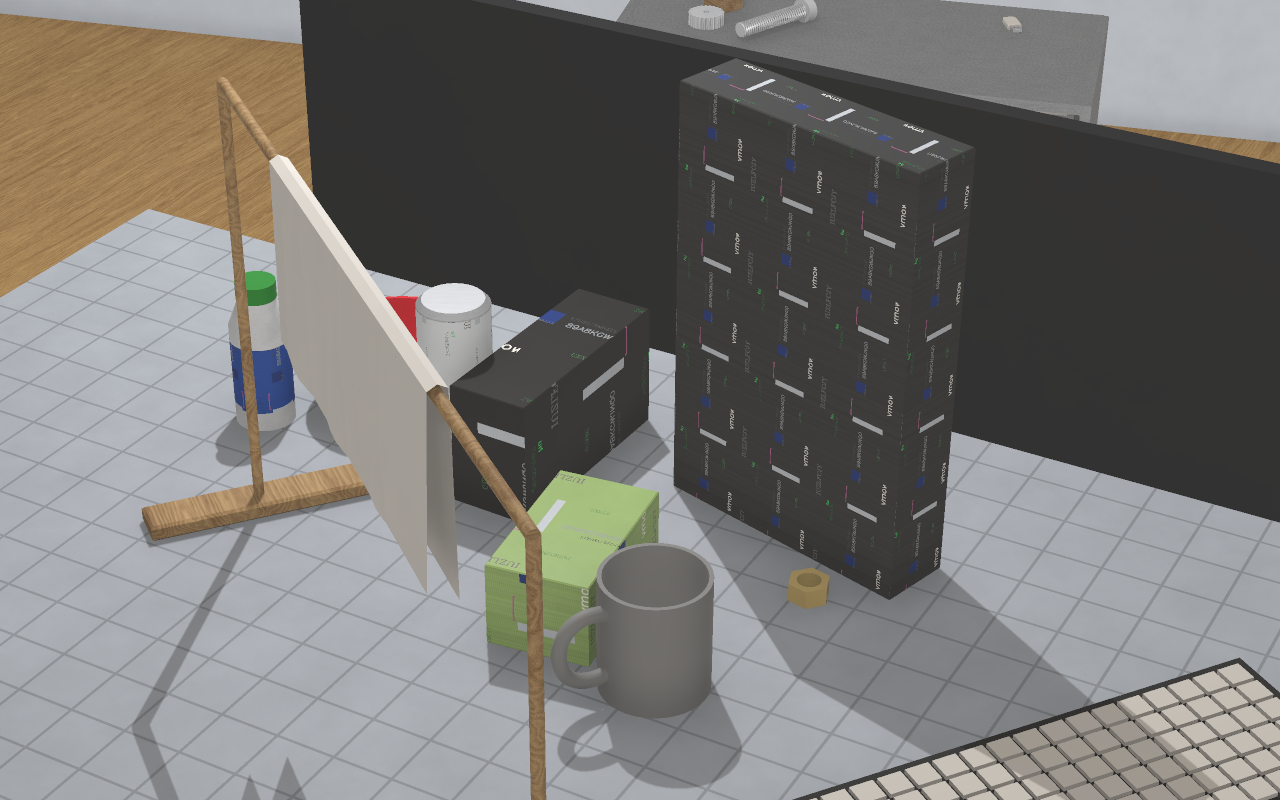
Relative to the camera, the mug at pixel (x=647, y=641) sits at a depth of 1.4 m.
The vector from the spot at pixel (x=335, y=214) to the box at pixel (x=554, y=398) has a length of 0.7 m.
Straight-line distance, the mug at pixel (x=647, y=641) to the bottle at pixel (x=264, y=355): 0.4 m.
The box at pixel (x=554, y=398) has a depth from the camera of 1.6 m.
